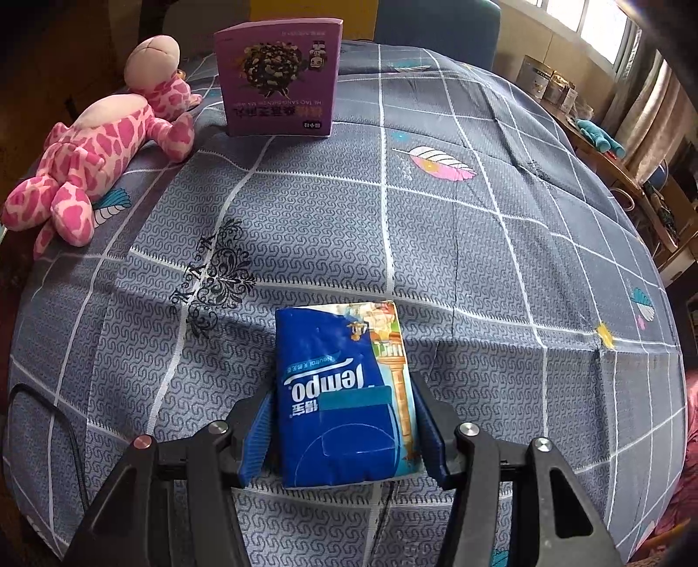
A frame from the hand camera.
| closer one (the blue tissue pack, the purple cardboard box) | the blue tissue pack |
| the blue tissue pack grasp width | 5.0 cm |
